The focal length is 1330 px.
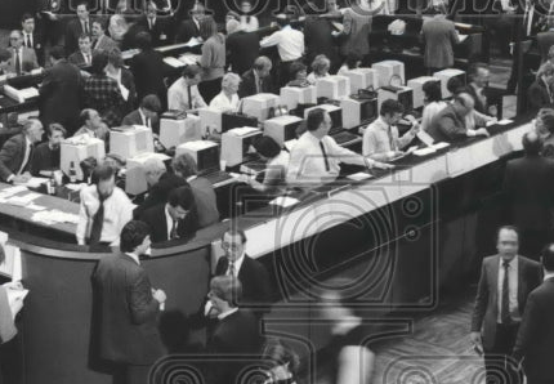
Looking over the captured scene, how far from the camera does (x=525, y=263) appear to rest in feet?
25.1

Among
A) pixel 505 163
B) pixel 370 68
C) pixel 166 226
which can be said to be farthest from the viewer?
pixel 370 68

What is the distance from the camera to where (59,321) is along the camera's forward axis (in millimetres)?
7842

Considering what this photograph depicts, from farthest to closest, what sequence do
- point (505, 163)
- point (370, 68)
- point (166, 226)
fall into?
point (370, 68)
point (505, 163)
point (166, 226)

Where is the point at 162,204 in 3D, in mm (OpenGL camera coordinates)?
(-746, -80, -8737)

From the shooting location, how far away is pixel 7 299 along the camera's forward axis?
7.55 metres

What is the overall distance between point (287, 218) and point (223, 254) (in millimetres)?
813

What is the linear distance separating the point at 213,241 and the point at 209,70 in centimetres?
624

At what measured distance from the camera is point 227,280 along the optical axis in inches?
276

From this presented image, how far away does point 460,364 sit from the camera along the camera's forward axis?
921 centimetres

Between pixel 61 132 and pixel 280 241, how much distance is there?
2.80 metres

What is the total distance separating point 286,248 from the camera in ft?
28.6

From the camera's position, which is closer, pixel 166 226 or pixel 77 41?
pixel 166 226

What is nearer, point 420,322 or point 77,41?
point 420,322

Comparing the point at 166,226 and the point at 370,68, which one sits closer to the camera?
the point at 166,226

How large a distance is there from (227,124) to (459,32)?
5.24 m

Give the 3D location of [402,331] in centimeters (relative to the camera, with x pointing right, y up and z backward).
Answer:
(93, -103, -977)

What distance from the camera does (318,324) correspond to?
911cm

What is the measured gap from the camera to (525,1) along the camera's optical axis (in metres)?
20.3

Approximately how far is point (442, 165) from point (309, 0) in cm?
1143

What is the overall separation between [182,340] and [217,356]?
0.98 meters

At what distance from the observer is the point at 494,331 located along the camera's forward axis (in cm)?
778

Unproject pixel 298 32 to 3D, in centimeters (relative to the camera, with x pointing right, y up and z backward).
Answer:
(24, 179, -1495)
